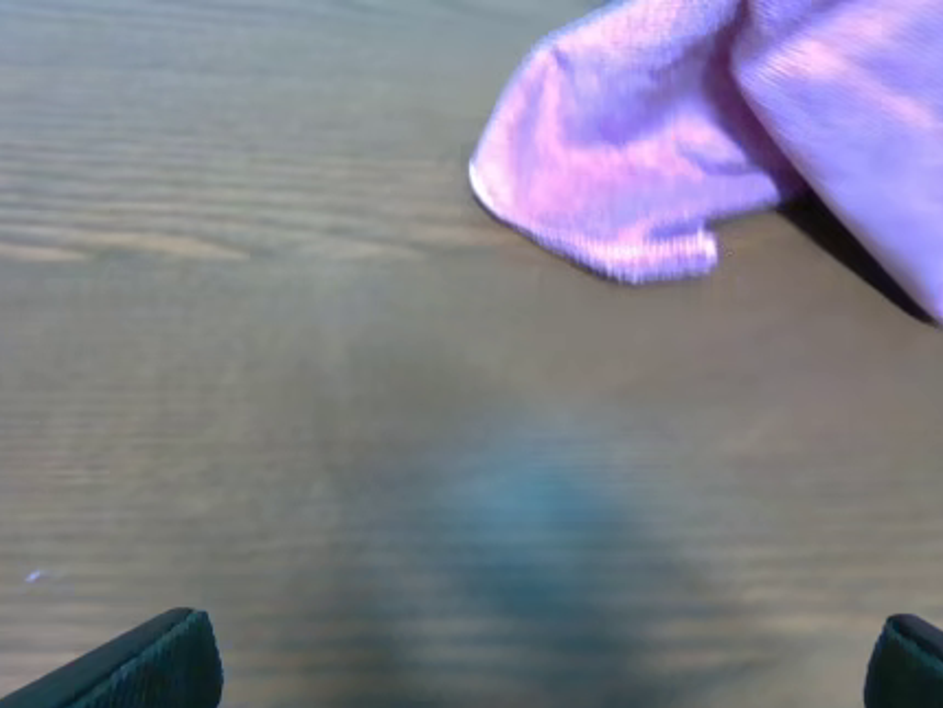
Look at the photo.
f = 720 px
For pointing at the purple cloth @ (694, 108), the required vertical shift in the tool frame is up.
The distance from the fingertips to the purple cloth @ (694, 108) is 27.1 centimetres.
